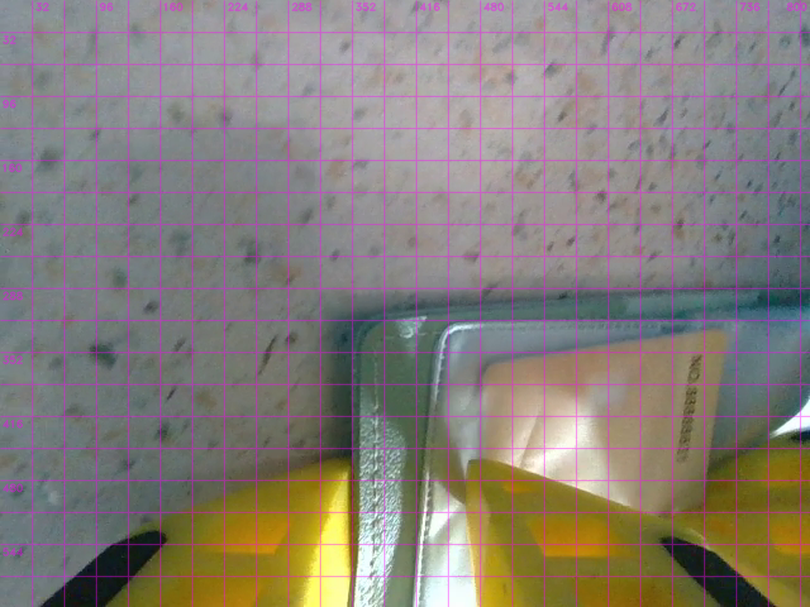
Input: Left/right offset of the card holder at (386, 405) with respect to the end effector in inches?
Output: 0.2 in to the left
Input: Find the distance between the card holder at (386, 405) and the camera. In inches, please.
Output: 3.5 in
